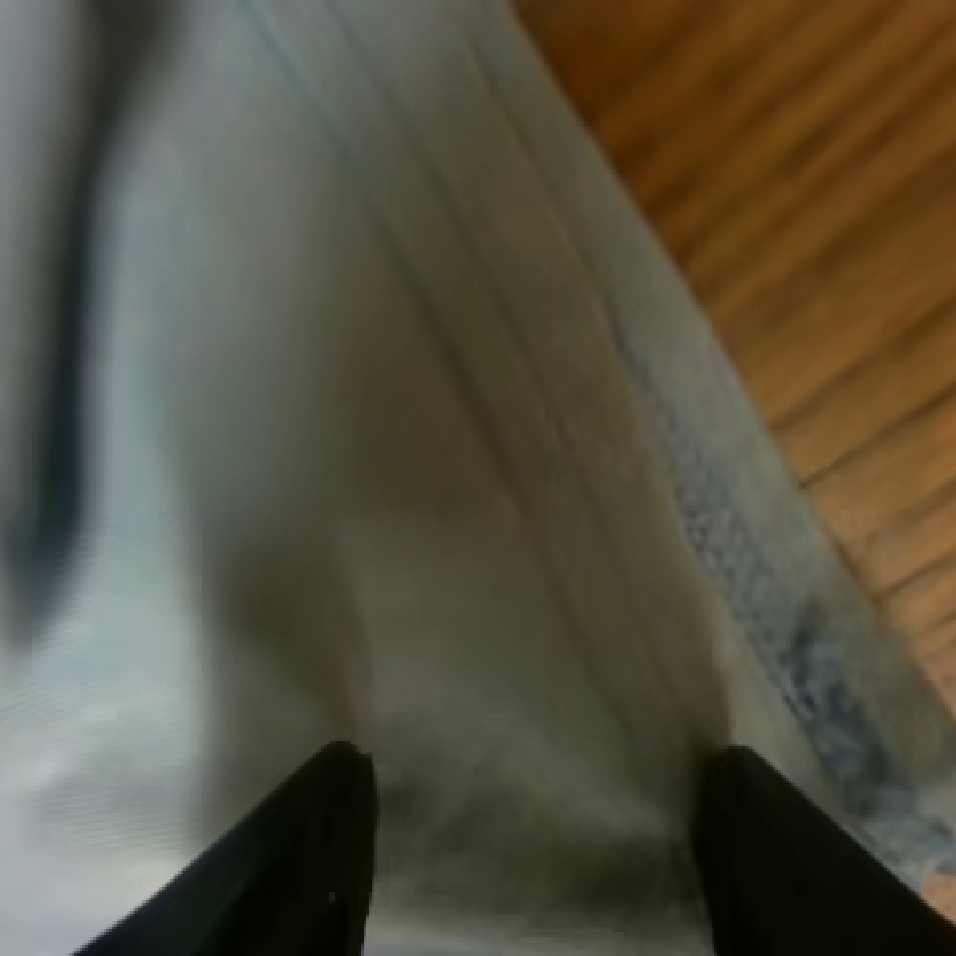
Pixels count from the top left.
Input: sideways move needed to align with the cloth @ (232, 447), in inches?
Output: left by 1.3 in
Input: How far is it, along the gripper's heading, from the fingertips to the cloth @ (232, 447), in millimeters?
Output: 17 mm
